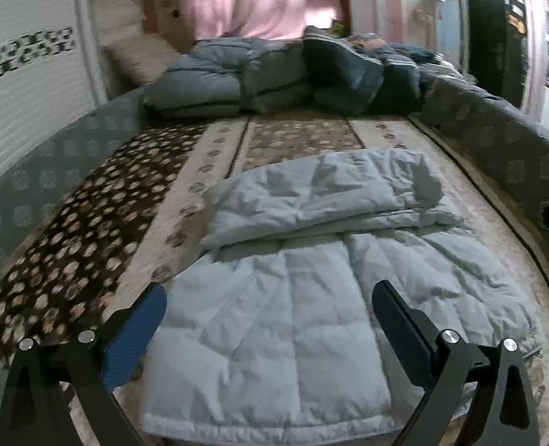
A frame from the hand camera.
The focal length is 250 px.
1. How far away from the viewer does the bed at [203, 166] sit? Report lengths in centimetres. No need to be exact.
Approximately 76 centimeters.
2. Tell me how far into the scene the surface at [336, 112] sits, measured from the camera. Report lengths in centimetres. No need to be exact.
Approximately 104 centimeters.
3. Looking at this photo, would you say the surface at [268, 8] is nearer to the camera than the surface at [130, 329]? Return a boolean.
False
4. What's the distance from my viewpoint to the surface at [158, 29]? Report lengths in centimetres. No need to be exact.
Approximately 150 centimeters.
5. I'd like to know which is nearer the camera: the surface at [142, 50] or the surface at [78, 139].
The surface at [78, 139].
6. What's the z-distance of the surface at [266, 215] from the camera? Report lengths in centimetres. No need to be exact.
Approximately 40 centimeters.
